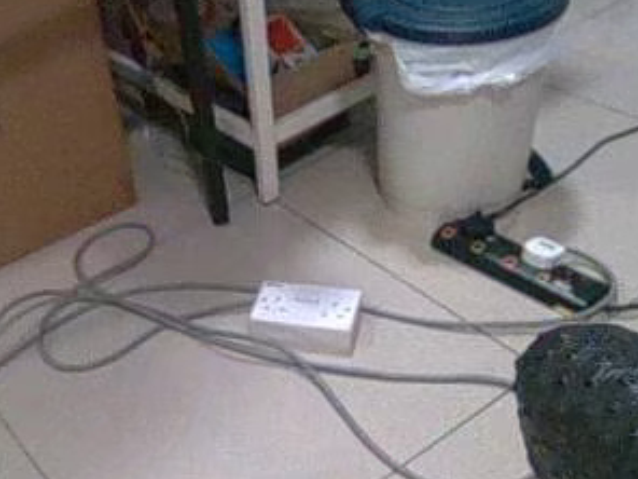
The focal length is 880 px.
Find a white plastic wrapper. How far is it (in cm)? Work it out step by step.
Location: (432, 70)
Endpoints: (397, 65), (554, 56)
Apparent span = √((554 − 397)² + (65 − 56)²) = 157 px
Actual span ≈ 19.8 cm
Depth = focal length × actual span ÷ apparent span = 880 × 19.8 ÷ 157 = 111.0 cm
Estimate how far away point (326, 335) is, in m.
1.116
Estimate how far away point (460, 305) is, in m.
1.159
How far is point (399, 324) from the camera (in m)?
1.149
